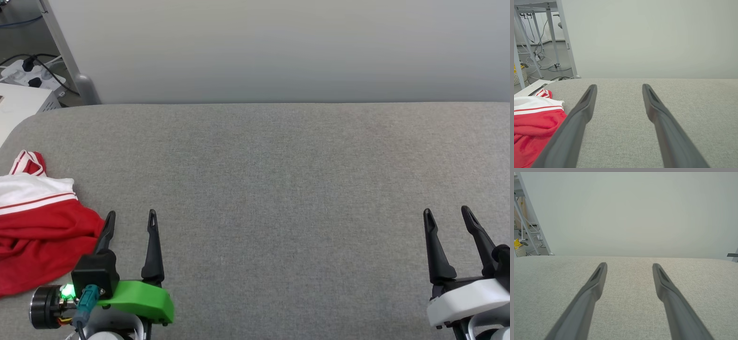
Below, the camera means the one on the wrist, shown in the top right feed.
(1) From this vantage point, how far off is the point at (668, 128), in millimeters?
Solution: Roughly 67 mm
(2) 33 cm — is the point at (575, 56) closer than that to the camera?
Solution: No
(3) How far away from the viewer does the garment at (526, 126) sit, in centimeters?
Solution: Roughly 20.8 cm
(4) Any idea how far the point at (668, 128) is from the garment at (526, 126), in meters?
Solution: Roughly 0.271 m
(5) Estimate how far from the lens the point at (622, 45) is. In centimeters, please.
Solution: Roughly 62.8 cm
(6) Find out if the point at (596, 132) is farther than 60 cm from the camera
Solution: No
